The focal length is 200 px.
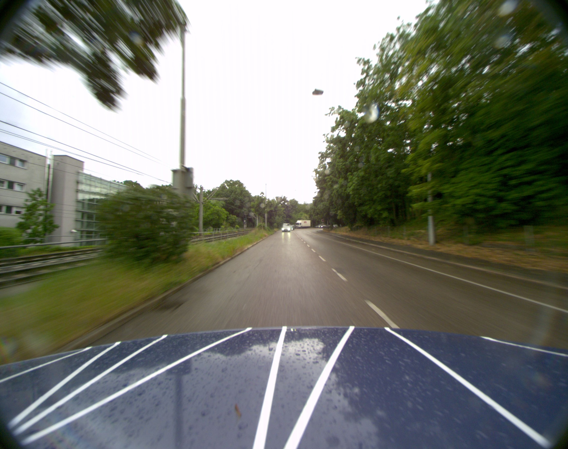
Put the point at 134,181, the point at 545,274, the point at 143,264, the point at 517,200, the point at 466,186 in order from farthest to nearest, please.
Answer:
the point at 134,181, the point at 466,186, the point at 517,200, the point at 545,274, the point at 143,264

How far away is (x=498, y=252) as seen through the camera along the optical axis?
854 cm

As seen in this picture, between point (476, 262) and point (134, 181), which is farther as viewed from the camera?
point (134, 181)

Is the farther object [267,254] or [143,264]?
[267,254]

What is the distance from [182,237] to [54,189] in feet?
114

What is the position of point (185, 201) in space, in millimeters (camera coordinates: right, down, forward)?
(-3178, -792, 6329)

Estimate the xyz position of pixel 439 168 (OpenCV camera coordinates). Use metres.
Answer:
(7.43, -2.81, 9.59)

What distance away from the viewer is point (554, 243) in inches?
288

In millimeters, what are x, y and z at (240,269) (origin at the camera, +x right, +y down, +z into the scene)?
(-1751, 1672, 7844)

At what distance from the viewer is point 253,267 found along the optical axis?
8.23 meters

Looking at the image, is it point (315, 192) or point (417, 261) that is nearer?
point (417, 261)

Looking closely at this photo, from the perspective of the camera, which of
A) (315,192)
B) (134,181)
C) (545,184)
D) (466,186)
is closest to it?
(545,184)

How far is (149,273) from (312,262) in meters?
5.99

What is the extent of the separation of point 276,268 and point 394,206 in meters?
15.3

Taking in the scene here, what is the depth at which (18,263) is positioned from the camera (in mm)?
9390

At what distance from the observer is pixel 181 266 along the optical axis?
247 inches

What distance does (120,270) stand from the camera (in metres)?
4.54

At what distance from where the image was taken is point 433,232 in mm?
11826

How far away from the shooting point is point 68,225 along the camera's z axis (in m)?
26.9

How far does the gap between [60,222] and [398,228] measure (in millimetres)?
40842

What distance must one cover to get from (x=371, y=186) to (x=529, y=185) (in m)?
11.2

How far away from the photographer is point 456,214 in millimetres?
9523

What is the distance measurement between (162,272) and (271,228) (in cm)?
3414
